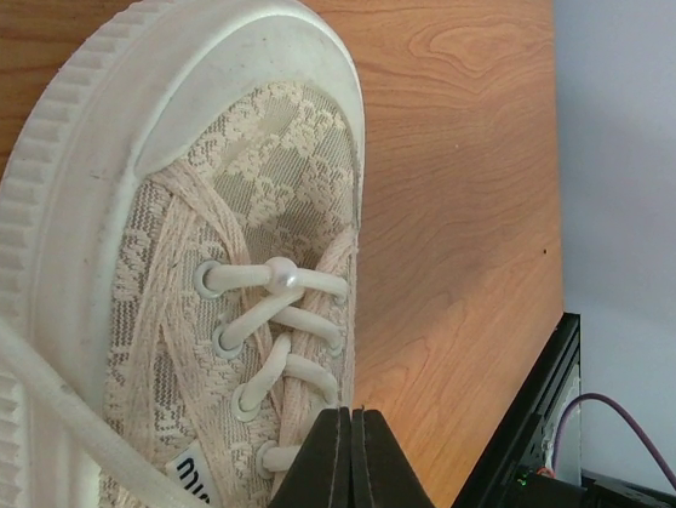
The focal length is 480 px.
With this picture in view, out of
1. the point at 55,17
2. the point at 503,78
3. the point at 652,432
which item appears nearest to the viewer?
the point at 55,17

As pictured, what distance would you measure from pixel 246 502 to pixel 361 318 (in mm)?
142

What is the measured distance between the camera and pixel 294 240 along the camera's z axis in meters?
0.15

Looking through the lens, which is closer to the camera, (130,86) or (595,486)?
(130,86)

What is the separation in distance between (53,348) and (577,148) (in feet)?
2.05

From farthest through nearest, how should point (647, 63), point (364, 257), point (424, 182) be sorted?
point (647, 63) → point (424, 182) → point (364, 257)

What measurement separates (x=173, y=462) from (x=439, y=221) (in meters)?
0.24

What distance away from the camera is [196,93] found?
10.8 centimetres

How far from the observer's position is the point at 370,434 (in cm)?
7.9

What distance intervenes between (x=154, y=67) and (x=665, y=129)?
59.9cm

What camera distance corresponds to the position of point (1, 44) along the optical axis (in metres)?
0.12

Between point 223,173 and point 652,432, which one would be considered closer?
point 223,173

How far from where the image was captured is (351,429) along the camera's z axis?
0.267ft

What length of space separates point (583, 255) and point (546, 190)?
164 mm

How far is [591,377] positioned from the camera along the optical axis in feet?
2.22

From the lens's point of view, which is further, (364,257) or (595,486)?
(595,486)

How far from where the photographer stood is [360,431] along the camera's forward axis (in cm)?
8.0

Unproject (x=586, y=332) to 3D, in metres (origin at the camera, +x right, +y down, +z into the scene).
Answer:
(0.354, 0.112, 0.660)

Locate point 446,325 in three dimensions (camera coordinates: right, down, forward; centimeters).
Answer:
(7.5, 5.0, 32.5)

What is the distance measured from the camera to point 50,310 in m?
0.10

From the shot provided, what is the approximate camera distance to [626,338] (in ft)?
2.07

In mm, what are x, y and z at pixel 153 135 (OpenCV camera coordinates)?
(-40, -25, 103)
